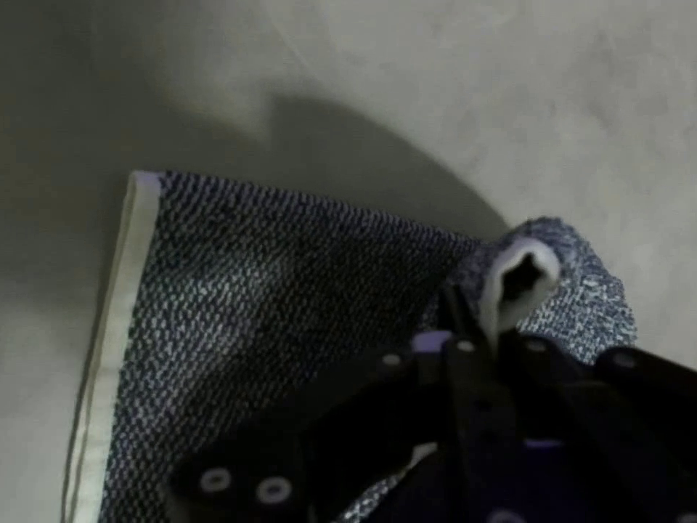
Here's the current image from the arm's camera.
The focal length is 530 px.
| the surface at column 83, row 209 distance from viewpoint | 18.2 centimeters |
| distance between the surface at column 473, row 442 and the surface at column 22, row 407 | 15.7 centimeters |
| the surface at column 473, row 442 depth value | 8.6 centimeters |
| estimated depth of the surface at column 13, row 168 | 17.2 centimeters |
| the surface at column 148, row 244 to the surface at column 76, row 78 straight line | 5.8 centimeters |
